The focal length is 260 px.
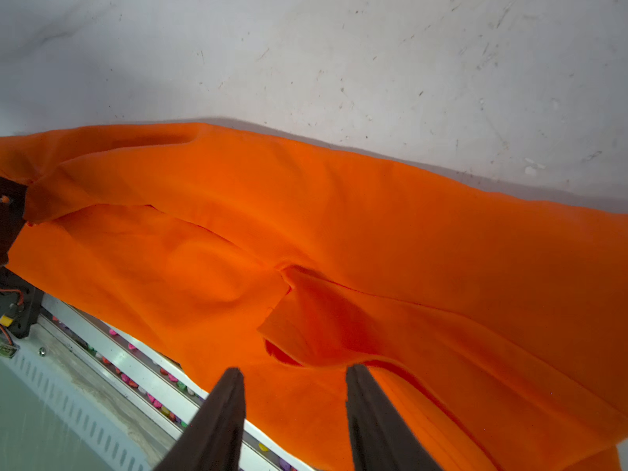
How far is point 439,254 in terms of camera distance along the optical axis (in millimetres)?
164

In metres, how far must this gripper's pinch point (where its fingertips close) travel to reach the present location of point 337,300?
0.081

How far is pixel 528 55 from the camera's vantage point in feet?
0.531

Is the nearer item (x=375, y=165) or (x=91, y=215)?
(x=375, y=165)

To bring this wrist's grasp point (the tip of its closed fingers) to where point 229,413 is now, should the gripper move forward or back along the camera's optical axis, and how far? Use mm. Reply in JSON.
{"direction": "back", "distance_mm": 20}

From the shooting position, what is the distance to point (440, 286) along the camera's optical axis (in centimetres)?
16.6

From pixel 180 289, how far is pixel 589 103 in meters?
0.287

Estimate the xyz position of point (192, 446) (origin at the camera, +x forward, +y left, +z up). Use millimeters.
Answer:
(61, 29, -46)

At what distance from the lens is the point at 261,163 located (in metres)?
0.177

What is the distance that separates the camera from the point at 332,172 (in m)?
0.175

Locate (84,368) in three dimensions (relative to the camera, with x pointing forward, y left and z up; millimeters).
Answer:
(254, 236, -127)

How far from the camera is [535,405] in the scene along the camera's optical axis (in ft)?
0.508

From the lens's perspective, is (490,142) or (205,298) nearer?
(490,142)

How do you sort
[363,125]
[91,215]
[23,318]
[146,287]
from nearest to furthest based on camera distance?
[363,125] → [146,287] → [91,215] → [23,318]

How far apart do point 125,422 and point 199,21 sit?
0.346 m

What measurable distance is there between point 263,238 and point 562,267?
0.552ft

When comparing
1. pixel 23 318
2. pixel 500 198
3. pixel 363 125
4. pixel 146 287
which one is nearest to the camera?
pixel 500 198

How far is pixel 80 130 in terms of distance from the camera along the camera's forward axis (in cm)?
23.1

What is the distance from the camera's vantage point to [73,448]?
26.1 cm

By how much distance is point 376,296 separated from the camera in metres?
0.175

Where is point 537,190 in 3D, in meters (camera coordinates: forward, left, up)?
(0.164, -0.129, 0.024)

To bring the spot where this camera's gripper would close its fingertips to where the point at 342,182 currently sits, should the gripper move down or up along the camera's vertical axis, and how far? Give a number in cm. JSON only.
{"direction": "up", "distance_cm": 8.2}

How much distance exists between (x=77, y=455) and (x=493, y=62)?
1.579 feet

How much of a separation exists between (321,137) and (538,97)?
127 mm

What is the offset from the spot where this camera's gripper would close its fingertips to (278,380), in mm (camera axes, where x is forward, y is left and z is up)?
(93, 19, -48)

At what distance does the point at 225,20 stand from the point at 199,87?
53 mm

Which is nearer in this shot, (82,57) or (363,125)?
(363,125)
